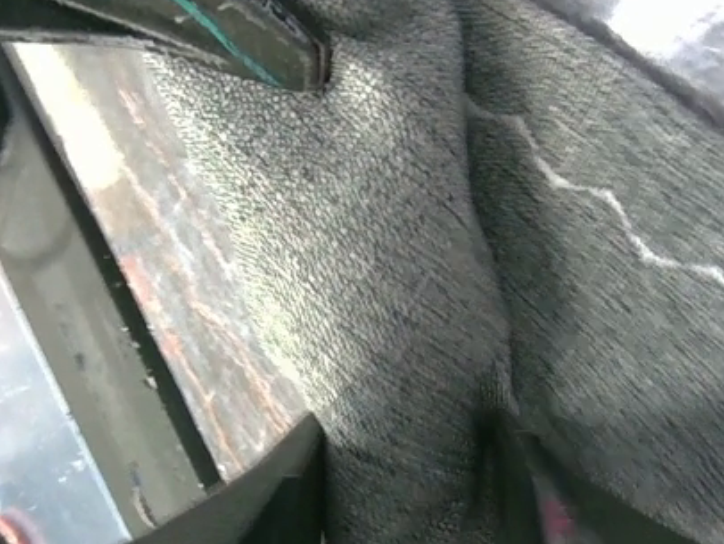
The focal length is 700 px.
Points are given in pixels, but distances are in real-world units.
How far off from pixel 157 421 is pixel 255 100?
0.220m

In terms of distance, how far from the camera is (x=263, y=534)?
0.085 m

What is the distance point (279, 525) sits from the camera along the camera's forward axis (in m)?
0.089

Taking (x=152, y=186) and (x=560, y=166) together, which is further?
(x=152, y=186)

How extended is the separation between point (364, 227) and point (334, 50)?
0.028 m

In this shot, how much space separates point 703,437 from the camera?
0.117 m

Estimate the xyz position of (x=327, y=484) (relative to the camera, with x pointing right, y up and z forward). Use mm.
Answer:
(-6, -38, 124)

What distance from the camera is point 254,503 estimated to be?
0.307 feet

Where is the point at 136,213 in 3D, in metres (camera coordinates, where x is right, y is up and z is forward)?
(-0.081, 0.021, 0.262)

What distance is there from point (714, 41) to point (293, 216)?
0.069 metres

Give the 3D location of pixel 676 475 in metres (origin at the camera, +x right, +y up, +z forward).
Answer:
(0.059, -0.038, 0.123)

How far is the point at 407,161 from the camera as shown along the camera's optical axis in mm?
116

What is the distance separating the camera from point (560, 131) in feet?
0.404

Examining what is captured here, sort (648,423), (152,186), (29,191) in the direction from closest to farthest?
(648,423) → (152,186) → (29,191)

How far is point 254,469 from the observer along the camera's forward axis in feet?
0.361

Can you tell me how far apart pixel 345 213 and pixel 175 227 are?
139 mm

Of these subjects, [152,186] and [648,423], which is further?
[152,186]

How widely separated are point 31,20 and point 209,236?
117 mm

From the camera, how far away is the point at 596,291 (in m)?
0.126

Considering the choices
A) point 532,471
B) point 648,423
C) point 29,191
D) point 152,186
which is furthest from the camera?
point 29,191

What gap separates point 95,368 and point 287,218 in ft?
0.834

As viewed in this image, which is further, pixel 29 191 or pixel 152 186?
pixel 29 191

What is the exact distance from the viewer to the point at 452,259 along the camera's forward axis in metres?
0.121
